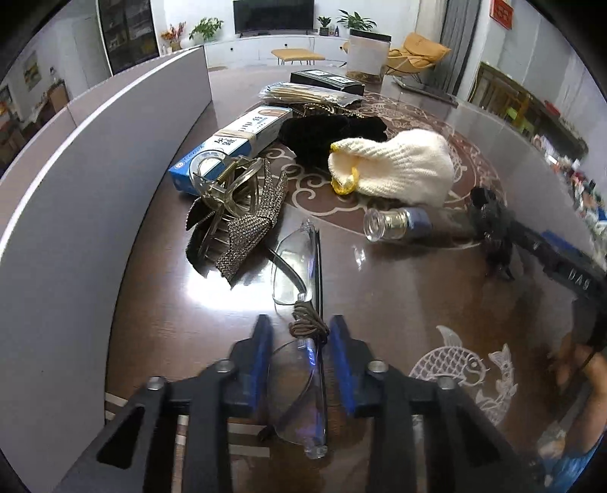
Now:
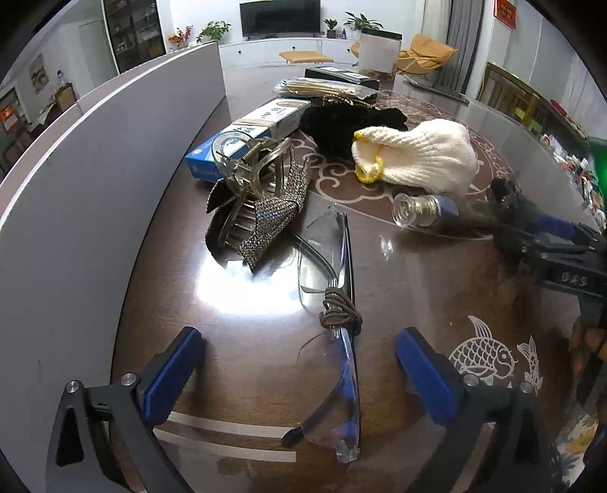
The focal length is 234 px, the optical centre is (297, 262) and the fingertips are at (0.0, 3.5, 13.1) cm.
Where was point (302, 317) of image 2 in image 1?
[275, 325]
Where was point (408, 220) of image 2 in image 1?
[378, 234]
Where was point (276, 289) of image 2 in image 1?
[252, 299]
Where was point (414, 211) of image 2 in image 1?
[384, 225]
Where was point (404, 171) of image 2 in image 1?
[379, 183]
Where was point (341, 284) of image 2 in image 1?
[309, 297]
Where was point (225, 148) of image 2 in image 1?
[202, 168]
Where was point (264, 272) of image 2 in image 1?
[241, 283]
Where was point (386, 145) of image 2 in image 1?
[362, 157]
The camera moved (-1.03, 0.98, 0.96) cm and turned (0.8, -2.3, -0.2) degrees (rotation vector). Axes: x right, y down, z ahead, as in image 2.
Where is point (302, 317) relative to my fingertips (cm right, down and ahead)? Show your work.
Same point in image 1: (275, 325)
Lens distortion: small
With the camera's turn undone = (275, 325) rotated by (-0.8, 2.3, 0.2) degrees = (284, 328)
Shift in x = 284 - 302 = -18 px
Pixels from centre = 284 - 297 = -13 px
Depth = (focal length * move right - pixels from centre * move ahead) / shift = (234 * (-1.03) - (-13) * 0.96) / (-18) = (-241.02 - (-12.48)) / (-18) = -228.54 / (-18) = 12.7 cm
Right of the camera = (x - centre x) * depth / focal length = (302 - 297) * 12.7 / 234 = 0.3 cm
Down from the camera = (y - centre y) * depth / focal length = (317 - 262) * 12.7 / 234 = 3.0 cm
From the fingertips = (right, down, depth) - fingertips = (0.3, 3.0, 12.7) - (0.0, 3.5, 13.1) = (0.3, -0.5, -0.4) cm
Between the fingers? yes
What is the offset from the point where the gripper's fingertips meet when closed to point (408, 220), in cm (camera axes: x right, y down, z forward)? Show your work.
Same point in image 1: (378, 234)
Lens distortion: too large to triangulate
Depth ~ 12.9 cm
Right of the camera ~ 6.7 cm
Down from the camera ~ -2.6 cm
From the fingertips = (right, down, depth) - fingertips = (6.7, -2.6, 12.9) - (0.0, 3.5, 13.1) = (6.7, -6.1, -0.2) cm
Between the fingers? no
